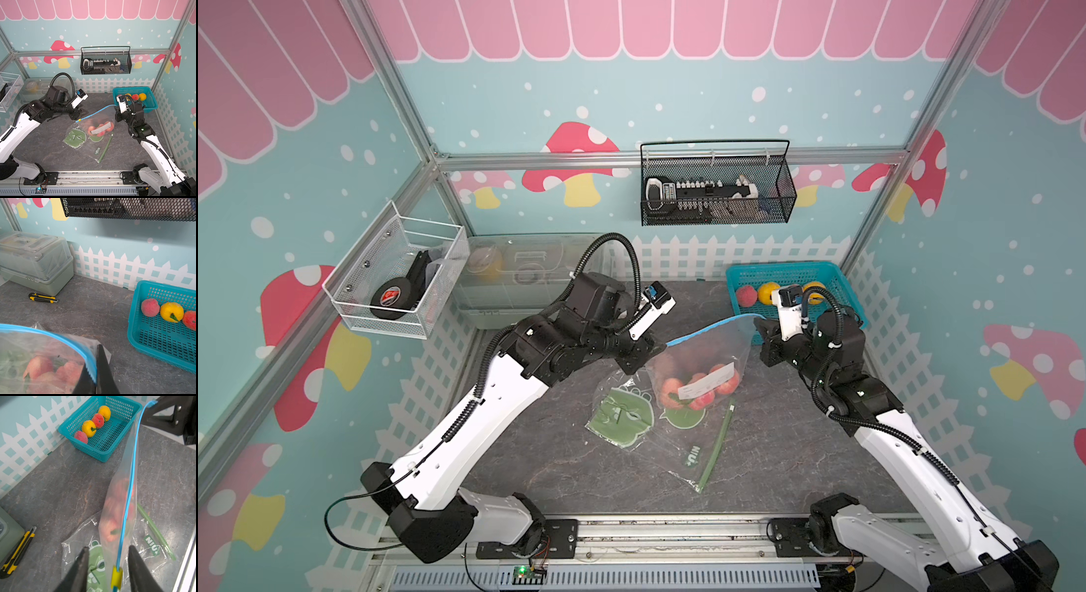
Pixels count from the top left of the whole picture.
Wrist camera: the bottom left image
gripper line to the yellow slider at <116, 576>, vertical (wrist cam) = Down by 9 millimeters.
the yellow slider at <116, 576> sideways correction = Right by 7 millimeters.
